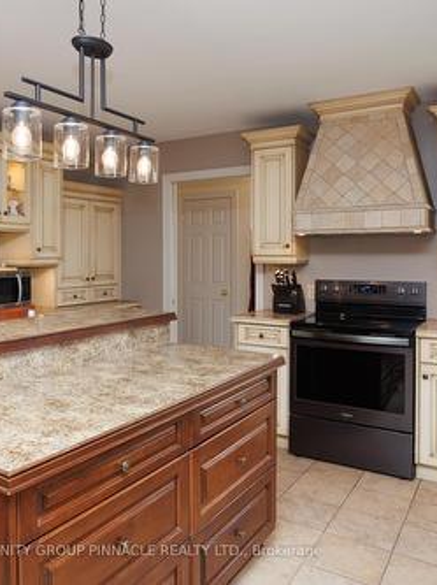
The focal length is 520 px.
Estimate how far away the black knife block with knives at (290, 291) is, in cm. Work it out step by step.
Endpoints: (288, 268), (288, 314)
Physical size ≈ 35.5 cm
Apparent size = 314 - 268 = 46 px
Depth = focal length * physical size / apparent size = 520 * 35.5 / 46 = 401.3 cm
